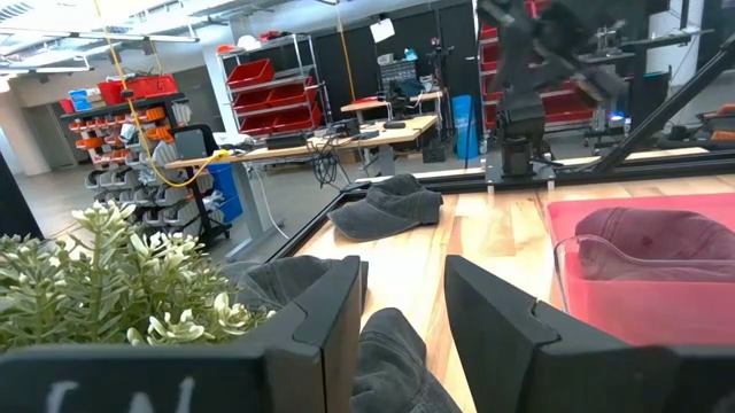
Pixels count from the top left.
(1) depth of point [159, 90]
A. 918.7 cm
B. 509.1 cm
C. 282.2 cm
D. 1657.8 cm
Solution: C
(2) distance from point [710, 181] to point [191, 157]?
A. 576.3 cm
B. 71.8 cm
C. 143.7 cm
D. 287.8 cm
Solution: D
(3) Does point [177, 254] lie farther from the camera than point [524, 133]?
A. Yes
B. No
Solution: B
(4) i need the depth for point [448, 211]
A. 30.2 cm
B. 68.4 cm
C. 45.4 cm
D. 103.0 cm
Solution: B
